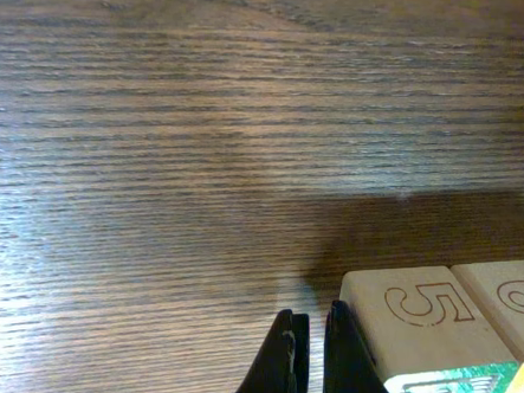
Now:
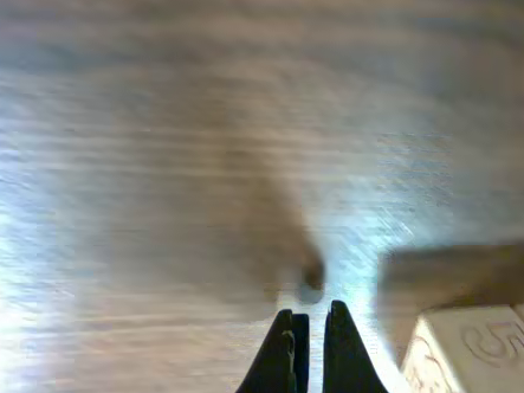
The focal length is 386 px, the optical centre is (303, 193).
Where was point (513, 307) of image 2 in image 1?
[451, 267]
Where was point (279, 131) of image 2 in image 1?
[126, 79]
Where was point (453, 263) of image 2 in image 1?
[372, 223]
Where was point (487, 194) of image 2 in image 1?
[395, 140]
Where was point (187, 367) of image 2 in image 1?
[95, 356]
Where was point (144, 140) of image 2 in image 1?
out of view
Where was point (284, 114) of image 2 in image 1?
[126, 57]
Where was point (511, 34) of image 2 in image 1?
out of view
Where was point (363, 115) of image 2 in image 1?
[221, 53]
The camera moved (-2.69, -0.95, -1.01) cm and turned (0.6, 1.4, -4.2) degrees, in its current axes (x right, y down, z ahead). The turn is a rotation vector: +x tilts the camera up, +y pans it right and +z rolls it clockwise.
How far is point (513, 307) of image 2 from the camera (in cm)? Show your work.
Match in image 1: (451, 267)
Lens distortion: small
Corrected for the turn = (451, 267) rotated by (-0.6, -1.4, 4.2) degrees = (435, 281)
Disparity in x = 435 − 513 = -78 px
Pixels from centre = 435 − 303 = 132 px
Depth = (focal length × move right − pixels from centre × move ahead) ÷ disparity = (386 × (-2.69) − 132 × (-1.01)) ÷ (-78) = (-1038.34 − (-133.32)) ÷ (-78) = -905.02 ÷ (-78) = 11.6 cm
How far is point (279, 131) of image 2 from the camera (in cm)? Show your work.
Match in image 1: (126, 79)
Lens distortion: small
Corrected for the turn = (126, 79) rotated by (-0.6, -1.4, 4.2) degrees = (124, 69)
Disparity in x = 124 − 279 = -155 px
Pixels from centre = 124 − 303 = -179 px
Depth = (focal length × move right − pixels from centre × move ahead) ÷ disparity = (386 × (-2.69) − (-179) × (-1.01)) ÷ (-155) = (-1038.34 − 180.79) ÷ (-155) = -1219.13 ÷ (-155) = 7.9 cm
